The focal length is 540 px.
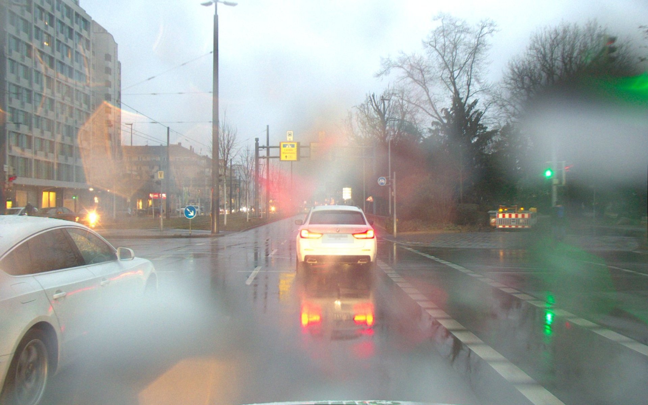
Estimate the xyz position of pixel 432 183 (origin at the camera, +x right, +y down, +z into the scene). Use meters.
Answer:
(6.60, -0.99, 35.00)

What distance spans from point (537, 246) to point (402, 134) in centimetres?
1301

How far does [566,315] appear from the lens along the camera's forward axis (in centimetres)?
748

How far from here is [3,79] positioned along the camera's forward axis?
65283 mm

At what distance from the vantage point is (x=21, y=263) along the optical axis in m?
3.78

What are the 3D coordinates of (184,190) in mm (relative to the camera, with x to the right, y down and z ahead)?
(-6908, -375, 25999)

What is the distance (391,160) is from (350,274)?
3289 cm

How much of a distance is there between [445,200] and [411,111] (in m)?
11.5

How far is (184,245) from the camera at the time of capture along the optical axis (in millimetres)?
25951

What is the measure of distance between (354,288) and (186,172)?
69.7 ft

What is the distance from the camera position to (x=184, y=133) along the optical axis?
30.3 metres

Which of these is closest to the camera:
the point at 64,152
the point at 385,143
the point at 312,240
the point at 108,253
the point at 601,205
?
the point at 108,253

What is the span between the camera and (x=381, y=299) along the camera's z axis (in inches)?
442

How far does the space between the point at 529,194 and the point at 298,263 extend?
90.2 ft

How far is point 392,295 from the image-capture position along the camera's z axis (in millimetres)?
11256

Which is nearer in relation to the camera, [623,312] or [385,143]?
[623,312]

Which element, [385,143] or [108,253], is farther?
[385,143]

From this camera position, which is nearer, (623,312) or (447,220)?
(623,312)

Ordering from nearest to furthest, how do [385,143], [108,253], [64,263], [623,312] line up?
[64,263]
[108,253]
[623,312]
[385,143]

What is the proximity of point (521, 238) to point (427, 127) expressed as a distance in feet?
46.9

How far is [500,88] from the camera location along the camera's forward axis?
184 feet

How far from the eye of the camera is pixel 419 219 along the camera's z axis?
33591mm

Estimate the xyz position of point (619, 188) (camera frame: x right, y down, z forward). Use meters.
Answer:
(31.28, -1.06, 58.85)
